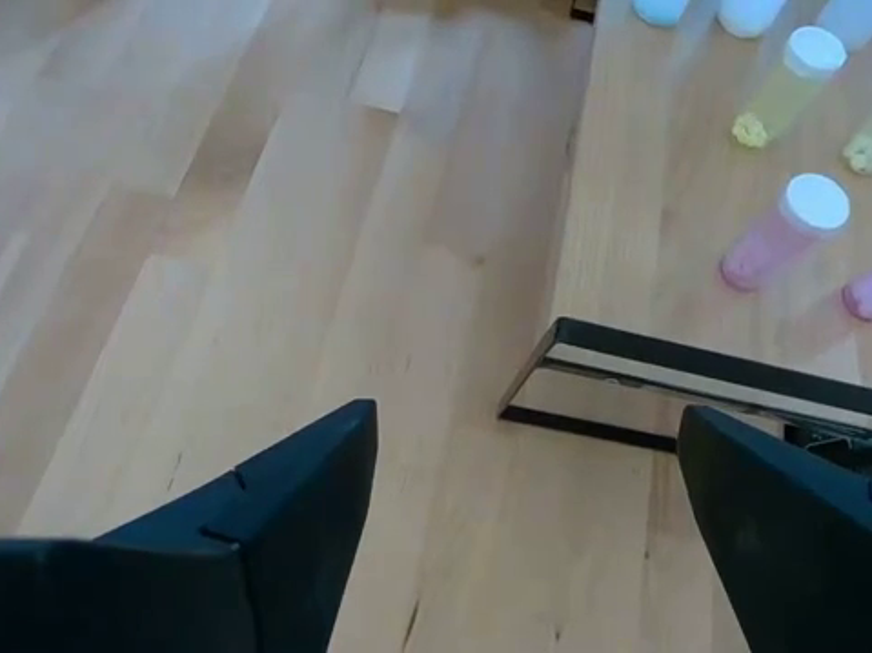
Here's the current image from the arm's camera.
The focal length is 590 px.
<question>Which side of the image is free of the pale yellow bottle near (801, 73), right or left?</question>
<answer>left</answer>
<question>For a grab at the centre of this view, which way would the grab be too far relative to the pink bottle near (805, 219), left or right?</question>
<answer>left</answer>
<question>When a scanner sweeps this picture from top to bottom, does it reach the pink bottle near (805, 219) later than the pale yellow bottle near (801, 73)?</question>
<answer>yes</answer>
